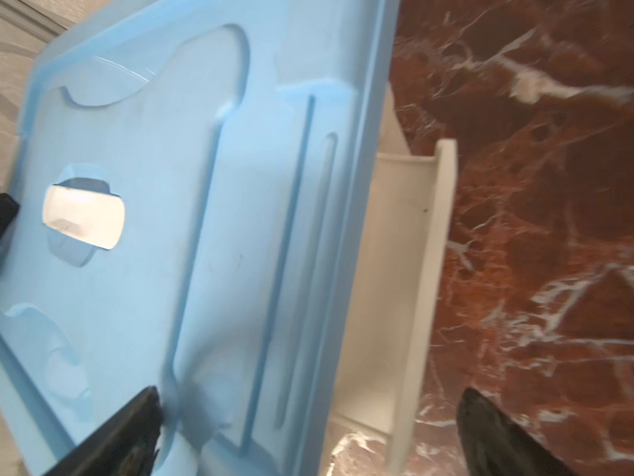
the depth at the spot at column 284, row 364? 0.076m.
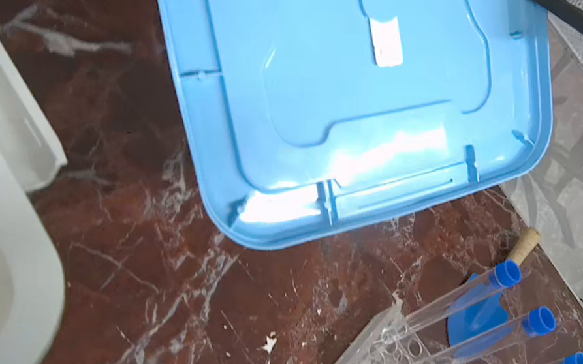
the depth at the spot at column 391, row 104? 0.266m.
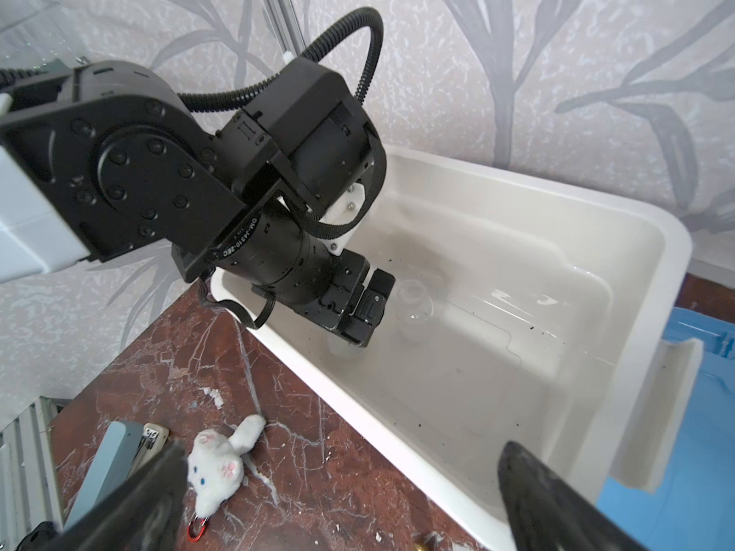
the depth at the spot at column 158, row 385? 0.455m.
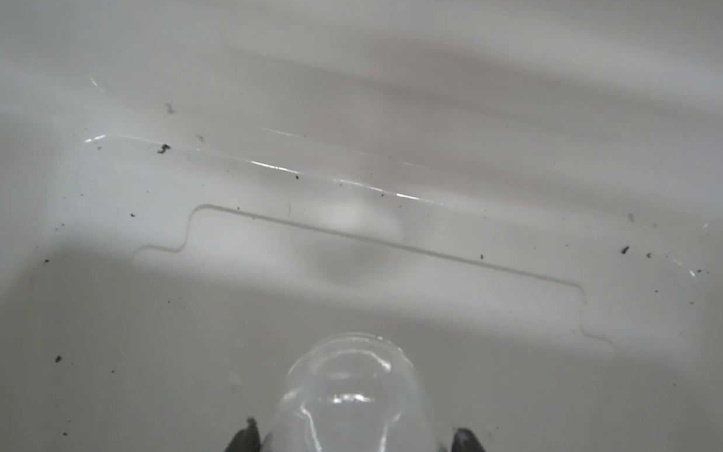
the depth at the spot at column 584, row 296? 0.173m.
